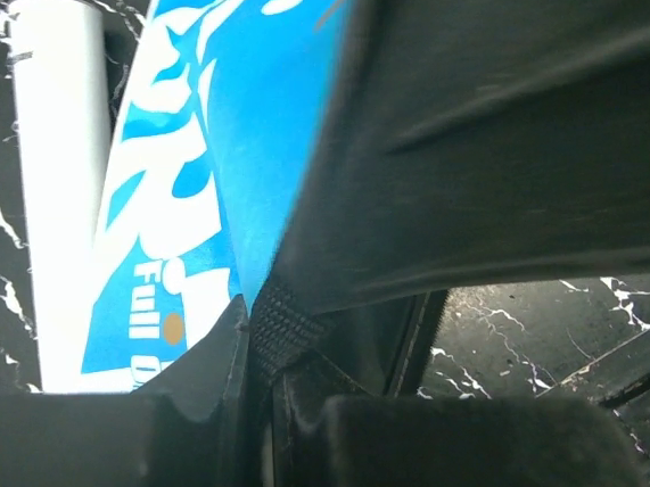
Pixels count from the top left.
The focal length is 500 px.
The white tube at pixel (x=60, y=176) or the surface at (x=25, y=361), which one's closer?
It's the white tube at pixel (x=60, y=176).
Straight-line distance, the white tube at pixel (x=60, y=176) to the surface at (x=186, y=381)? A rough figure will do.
Just about 30 centimetres.
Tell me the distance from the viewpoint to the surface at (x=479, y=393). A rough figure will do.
About 38 centimetres.
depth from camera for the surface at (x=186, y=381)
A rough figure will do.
The camera is 8 centimetres from the surface at (x=186, y=381).
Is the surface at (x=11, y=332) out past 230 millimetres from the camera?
Yes.
